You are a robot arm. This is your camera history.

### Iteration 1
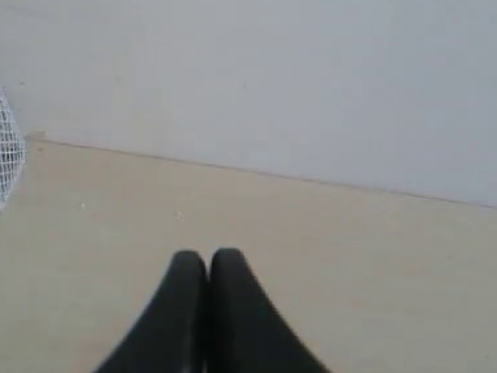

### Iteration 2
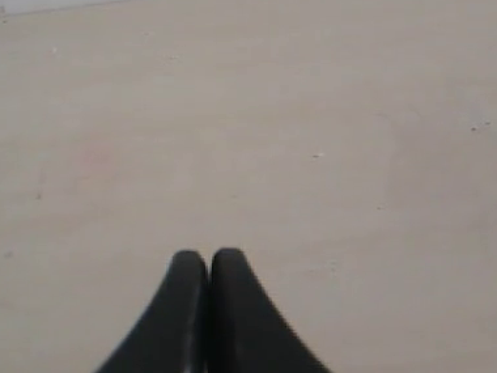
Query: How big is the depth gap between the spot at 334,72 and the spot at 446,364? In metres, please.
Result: ~0.196 m
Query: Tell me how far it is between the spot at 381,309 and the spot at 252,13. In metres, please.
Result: ~0.354 m
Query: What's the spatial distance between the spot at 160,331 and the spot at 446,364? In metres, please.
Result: ~0.250 m
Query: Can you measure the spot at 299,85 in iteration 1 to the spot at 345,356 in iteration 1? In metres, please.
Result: ~0.237 m
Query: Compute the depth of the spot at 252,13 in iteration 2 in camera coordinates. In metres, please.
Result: ~0.600 m
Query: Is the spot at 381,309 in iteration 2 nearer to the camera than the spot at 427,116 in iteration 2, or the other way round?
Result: the spot at 381,309 in iteration 2
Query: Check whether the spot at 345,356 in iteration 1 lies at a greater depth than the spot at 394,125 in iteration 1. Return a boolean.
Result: false
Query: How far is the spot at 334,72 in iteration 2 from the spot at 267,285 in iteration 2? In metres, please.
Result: ~0.217 m
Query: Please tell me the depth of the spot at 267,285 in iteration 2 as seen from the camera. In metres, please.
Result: ~0.350 m
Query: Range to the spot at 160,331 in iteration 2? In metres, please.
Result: ~0.088 m
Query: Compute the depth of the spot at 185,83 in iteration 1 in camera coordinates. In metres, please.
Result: ~0.601 m
